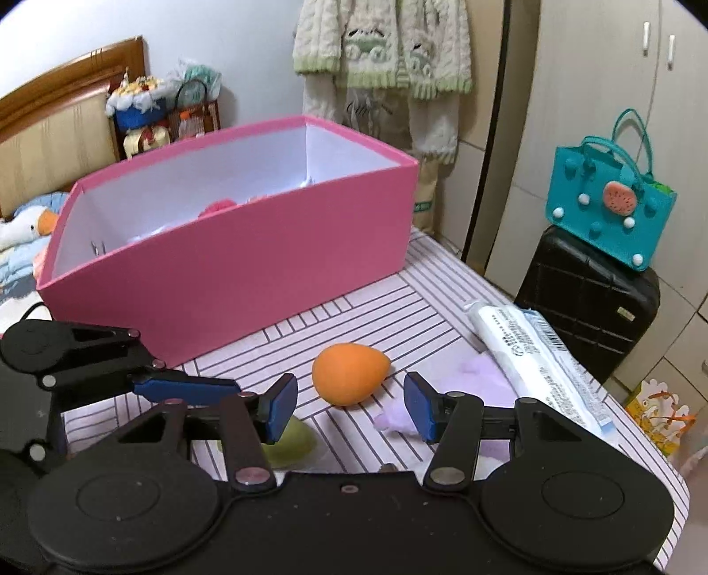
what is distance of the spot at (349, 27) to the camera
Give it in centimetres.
68.6 cm
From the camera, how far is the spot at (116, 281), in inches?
6.3 in
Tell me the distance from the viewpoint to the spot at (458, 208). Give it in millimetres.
1269 mm
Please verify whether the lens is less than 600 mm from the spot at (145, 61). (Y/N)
N
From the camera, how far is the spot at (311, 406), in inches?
8.5 in
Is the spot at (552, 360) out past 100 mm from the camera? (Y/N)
Y
